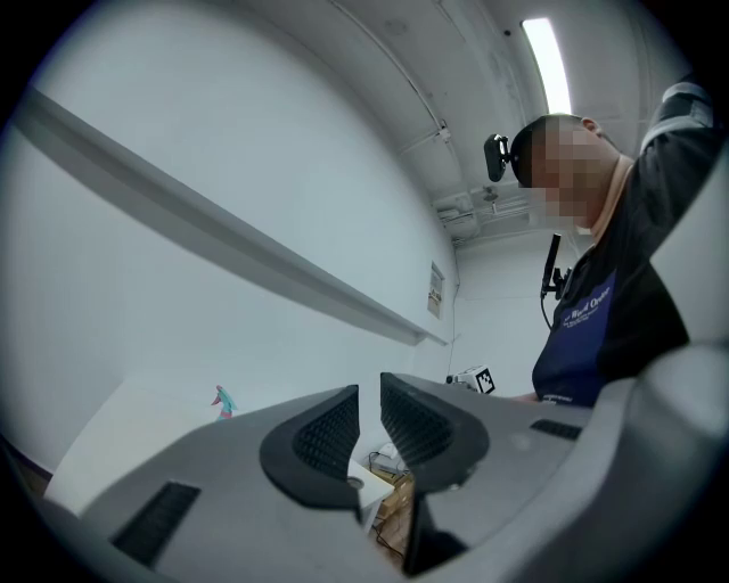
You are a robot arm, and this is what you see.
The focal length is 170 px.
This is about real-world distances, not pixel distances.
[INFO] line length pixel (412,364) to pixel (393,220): 1.35 m
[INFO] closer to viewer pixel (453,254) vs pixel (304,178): pixel (304,178)
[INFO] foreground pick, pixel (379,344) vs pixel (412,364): pixel (379,344)
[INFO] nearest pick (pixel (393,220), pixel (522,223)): pixel (393,220)
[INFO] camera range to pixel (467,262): 2.37 m
